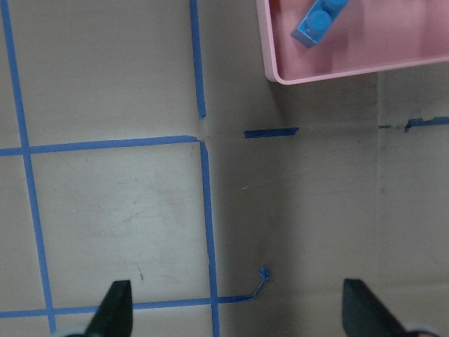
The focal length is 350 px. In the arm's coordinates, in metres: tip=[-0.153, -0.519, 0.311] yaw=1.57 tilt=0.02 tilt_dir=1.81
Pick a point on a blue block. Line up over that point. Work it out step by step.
Blue block: at (315, 24)
Where the gripper would land: (218, 176)
Error right in the image ~ 0.111 m
Error up in the image ~ 0.181 m
Image right, in the arm's axes = (cos(yaw), sin(yaw)) = (cos(1.57), sin(1.57)) = (0.001, 1.000)
Image up, in the arm's axes = (-sin(yaw), cos(yaw)) = (-1.000, 0.001)
Move = error right * image right + error up * image up = 0.111 * (0.001, 1.000) + 0.181 * (-1.000, 0.001) = (-0.181, 0.111) m
Goal = tip + move = (-0.153, -0.519) + (-0.181, 0.111) = (-0.334, -0.408) m
Distance to move = sqrt((-0.181)**2 + 0.111**2) = 0.212 m
Already lined up (within 0.02 m)? 0.212 >= 0.02, so no
